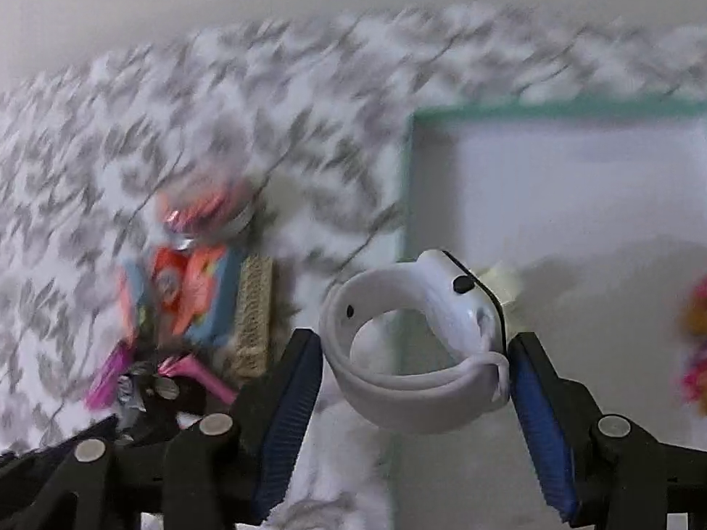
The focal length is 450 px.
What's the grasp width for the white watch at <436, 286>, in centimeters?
4.6 centimeters, roughly.
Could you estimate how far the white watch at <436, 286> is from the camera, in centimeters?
12.8 centimeters or so.
